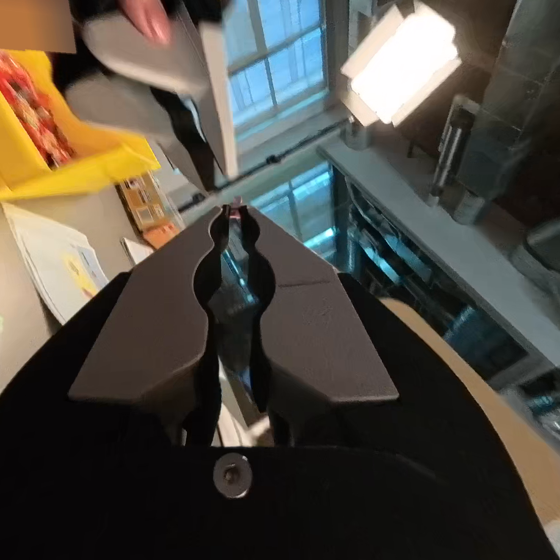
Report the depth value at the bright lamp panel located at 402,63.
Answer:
109 cm.
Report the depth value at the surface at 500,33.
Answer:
229 cm.
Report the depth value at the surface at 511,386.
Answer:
327 cm.
